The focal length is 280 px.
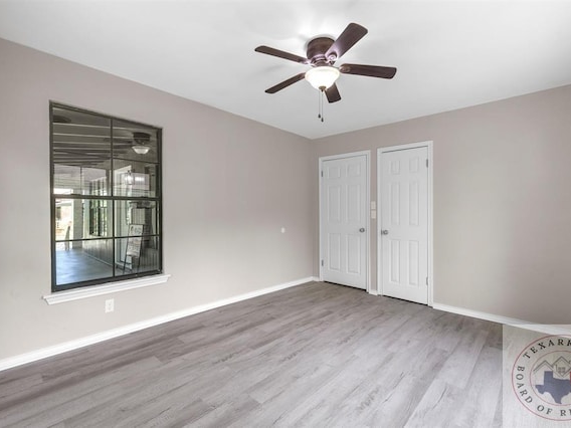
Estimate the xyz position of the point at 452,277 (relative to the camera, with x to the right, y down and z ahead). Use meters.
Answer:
(2.17, 0.83, 3.53)

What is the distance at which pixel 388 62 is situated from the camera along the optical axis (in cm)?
248

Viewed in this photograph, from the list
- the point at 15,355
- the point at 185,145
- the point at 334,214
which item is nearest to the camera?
the point at 15,355

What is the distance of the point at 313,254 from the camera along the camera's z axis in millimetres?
5151

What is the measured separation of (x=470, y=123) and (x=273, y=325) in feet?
11.2

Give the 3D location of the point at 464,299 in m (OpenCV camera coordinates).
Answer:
(2.26, 1.08, 3.43)

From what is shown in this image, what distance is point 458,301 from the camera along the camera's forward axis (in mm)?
3475

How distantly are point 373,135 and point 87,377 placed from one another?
4315mm

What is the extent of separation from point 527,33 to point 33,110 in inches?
157

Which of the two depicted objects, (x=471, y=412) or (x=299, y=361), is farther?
(x=299, y=361)

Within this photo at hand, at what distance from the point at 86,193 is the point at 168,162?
854 mm

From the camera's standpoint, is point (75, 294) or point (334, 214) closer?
point (75, 294)

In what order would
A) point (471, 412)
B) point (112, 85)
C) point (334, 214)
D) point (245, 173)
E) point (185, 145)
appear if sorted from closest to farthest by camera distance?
1. point (471, 412)
2. point (112, 85)
3. point (185, 145)
4. point (245, 173)
5. point (334, 214)

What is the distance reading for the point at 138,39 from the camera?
229 cm

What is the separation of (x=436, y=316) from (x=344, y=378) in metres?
1.84

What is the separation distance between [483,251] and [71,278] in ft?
14.6

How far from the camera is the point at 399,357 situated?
7.97 feet

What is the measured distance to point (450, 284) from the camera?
354 cm

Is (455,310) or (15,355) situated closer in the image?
(15,355)

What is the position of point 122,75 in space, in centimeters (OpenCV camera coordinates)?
(-165, -140, 290)

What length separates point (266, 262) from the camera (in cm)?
438

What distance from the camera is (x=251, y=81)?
293cm

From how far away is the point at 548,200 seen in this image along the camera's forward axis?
9.47 ft
